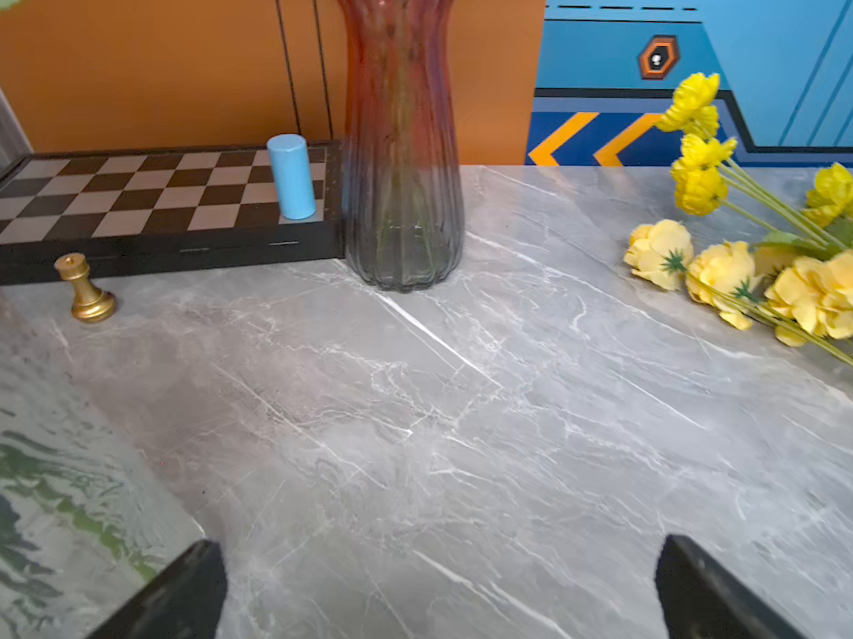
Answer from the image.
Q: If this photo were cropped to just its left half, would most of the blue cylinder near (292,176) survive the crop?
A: Yes
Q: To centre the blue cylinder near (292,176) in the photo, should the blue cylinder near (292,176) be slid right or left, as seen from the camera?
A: Right
